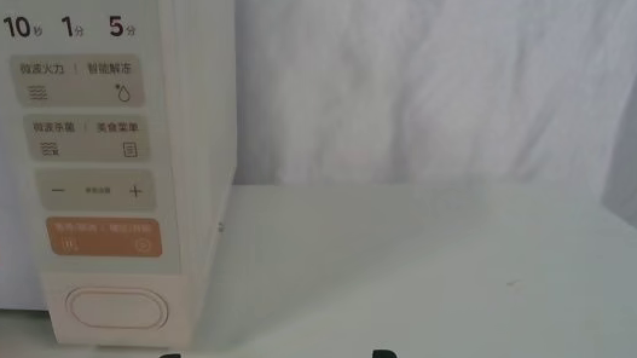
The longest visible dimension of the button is 5.7 centimeters.
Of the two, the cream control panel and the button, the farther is the button.
